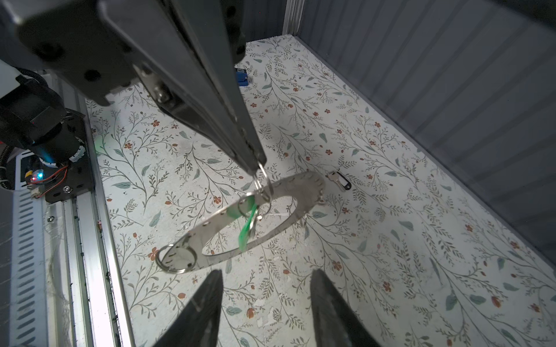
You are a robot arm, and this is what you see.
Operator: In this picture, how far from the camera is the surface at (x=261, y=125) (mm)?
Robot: About 505 millimeters.
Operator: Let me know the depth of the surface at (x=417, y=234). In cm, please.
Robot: About 39.8 centimeters.
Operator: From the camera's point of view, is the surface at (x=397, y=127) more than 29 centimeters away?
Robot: Yes.
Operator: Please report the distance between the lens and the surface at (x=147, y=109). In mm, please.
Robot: About 488 millimeters.
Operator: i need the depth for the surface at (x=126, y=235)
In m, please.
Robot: About 0.336 meters.
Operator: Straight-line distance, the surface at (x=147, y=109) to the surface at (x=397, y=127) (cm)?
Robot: About 67.9 centimeters.
